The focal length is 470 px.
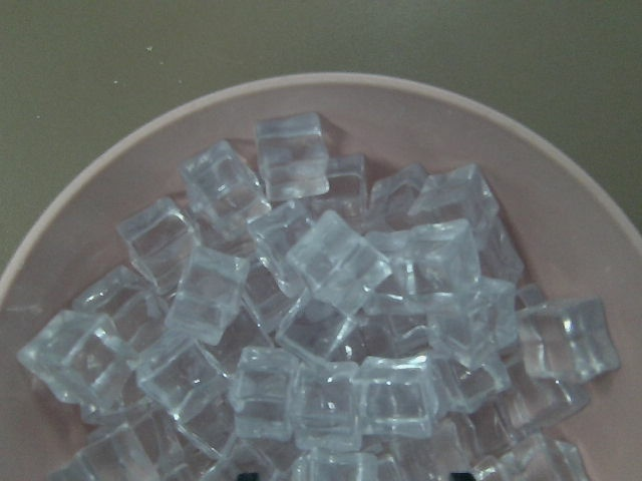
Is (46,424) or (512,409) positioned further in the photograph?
(512,409)

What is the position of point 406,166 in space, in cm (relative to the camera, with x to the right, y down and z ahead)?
(3.2, -2.8, 17.3)

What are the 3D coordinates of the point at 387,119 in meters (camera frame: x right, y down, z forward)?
(0.021, -0.040, 0.151)

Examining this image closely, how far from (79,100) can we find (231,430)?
0.185 metres

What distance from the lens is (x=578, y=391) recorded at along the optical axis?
15.5 cm

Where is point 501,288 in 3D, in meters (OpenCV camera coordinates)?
(0.060, 0.015, 0.156)

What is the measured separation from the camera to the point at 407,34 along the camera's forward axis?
24.6cm

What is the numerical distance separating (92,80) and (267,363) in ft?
0.589

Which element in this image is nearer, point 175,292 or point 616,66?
point 175,292

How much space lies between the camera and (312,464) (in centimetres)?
15.8

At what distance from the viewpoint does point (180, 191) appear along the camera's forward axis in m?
0.161

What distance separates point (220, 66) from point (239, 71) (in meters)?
0.010

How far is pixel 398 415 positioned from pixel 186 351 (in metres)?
0.075

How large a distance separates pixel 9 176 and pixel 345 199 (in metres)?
0.177

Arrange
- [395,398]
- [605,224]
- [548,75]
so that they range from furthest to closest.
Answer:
[548,75] > [395,398] > [605,224]

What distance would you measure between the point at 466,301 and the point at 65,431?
13.3 cm

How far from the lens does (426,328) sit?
164 millimetres

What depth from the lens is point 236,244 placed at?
0.163m

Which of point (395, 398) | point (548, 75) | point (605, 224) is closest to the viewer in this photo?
point (605, 224)

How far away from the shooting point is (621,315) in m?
0.143

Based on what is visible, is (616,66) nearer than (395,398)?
No

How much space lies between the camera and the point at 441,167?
166 mm

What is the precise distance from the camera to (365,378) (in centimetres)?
16.0
